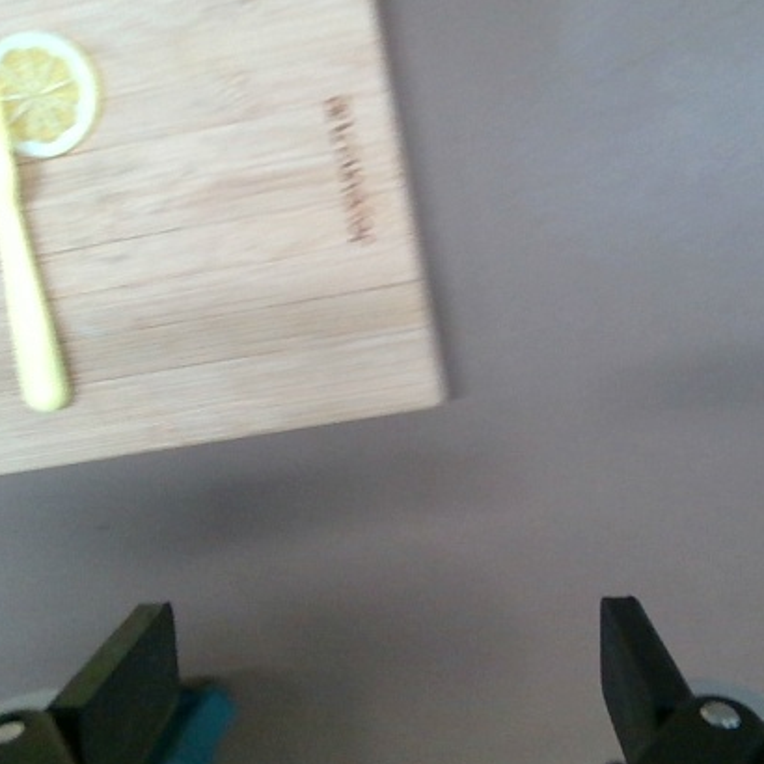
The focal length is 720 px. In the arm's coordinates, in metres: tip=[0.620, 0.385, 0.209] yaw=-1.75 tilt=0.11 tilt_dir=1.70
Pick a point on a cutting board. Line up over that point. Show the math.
Cutting board: pixel (226, 248)
Where the gripper would land: (458, 401)
Error right in the image ≈ -0.109 m
Error up in the image ≈ 0.079 m
Image right, in the arm's axes = (cos(yaw), sin(yaw)) = (cos(-1.75), sin(-1.75)) = (-0.178, -0.984)
Image up, in the arm's axes = (-sin(yaw), cos(yaw)) = (0.984, -0.178)
Move = error right · image right + error up · image up = -0.109 · (-0.178, -0.984) + 0.079 · (0.984, -0.178) = (0.097, 0.093) m
Target = tip + move = (0.620, 0.385) + (0.097, 0.093) = (0.717, 0.478) m
Distance to move = √(0.097² + 0.093²) = 0.134 m
Already lined up (within 0.02 m)? 0.134 ≥ 0.02, so no
